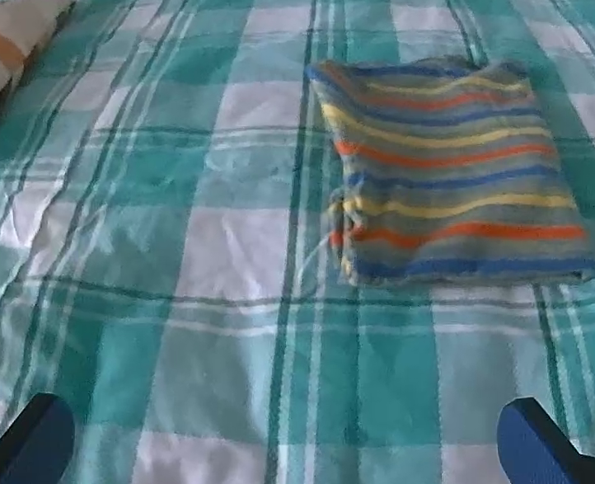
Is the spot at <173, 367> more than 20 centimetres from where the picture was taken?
Yes.
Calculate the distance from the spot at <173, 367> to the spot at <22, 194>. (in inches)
It's about 8.8 inches.
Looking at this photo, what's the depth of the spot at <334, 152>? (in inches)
Somewhere near 15.5 inches.
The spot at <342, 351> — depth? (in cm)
27.8 centimetres from the camera.
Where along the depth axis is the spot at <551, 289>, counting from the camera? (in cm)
30.5 centimetres or so.
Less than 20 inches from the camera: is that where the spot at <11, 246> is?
Yes.
